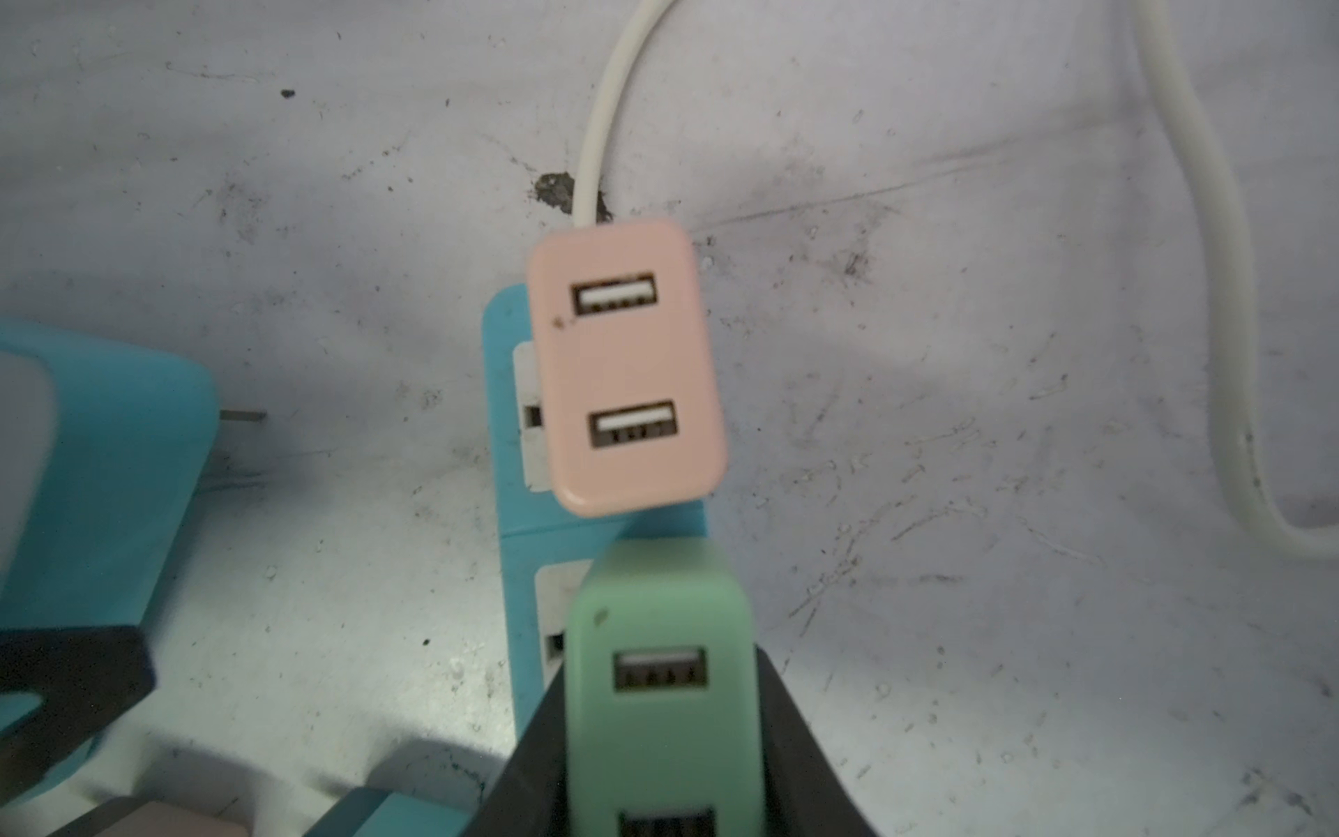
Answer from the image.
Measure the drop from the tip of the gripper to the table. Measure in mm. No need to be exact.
43 mm
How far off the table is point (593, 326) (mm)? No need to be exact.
77 mm
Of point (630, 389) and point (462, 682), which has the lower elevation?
point (462, 682)
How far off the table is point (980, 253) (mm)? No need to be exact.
0 mm
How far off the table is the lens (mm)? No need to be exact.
142 mm
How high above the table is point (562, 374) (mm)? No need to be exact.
78 mm
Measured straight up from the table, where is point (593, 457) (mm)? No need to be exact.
77 mm
